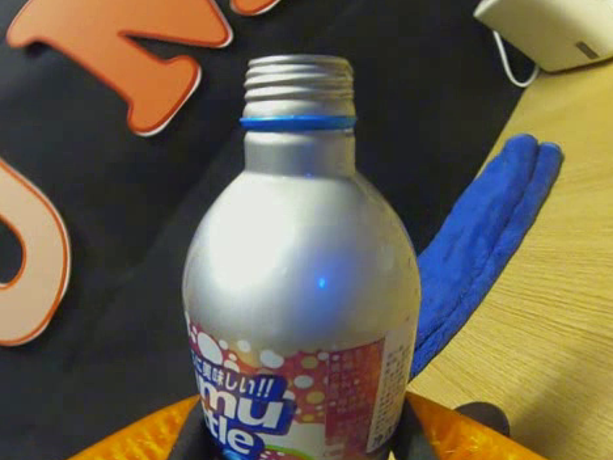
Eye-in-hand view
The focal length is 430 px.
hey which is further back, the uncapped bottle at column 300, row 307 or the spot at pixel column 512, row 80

The spot at pixel column 512, row 80 lies farther out.

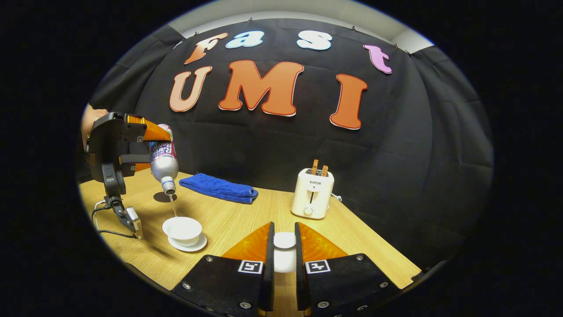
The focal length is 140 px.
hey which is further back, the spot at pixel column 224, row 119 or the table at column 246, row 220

The spot at pixel column 224, row 119 lies farther out.

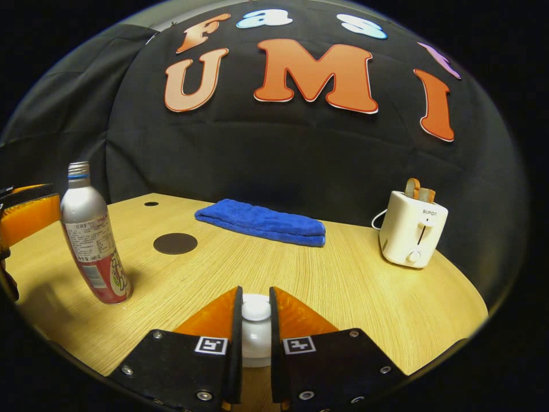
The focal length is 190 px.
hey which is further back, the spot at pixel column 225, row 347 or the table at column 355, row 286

The table at column 355, row 286 lies farther out.

